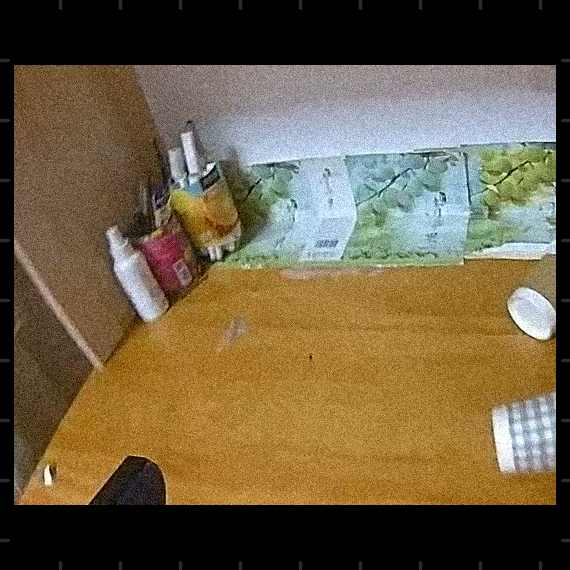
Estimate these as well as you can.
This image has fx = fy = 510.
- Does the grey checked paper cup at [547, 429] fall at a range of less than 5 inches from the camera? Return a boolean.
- False
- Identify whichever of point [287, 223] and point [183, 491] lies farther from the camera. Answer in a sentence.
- Between point [287, 223] and point [183, 491], the more distant from the lens is point [287, 223].
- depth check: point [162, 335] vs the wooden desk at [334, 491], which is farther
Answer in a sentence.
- In terms of distance to the camera, between point [162, 335] and the wooden desk at [334, 491] the larger belongs to point [162, 335].
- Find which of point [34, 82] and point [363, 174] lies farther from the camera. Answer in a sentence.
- Comparing point [34, 82] with point [363, 174], the object at greater depth is point [363, 174].
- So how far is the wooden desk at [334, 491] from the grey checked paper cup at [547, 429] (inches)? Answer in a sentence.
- In the real scene, the wooden desk at [334, 491] and the grey checked paper cup at [547, 429] are separated by 7.1 inches, point to point.
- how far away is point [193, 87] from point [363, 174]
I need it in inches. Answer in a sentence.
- The actual distance between point [363, 174] and point [193, 87] is close to 10.3 inches.
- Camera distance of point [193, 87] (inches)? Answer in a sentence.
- The depth of point [193, 87] is 25.3 inches.
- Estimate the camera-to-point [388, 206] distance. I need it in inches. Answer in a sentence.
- Looking through the camera, point [388, 206] is about 26.3 inches away.
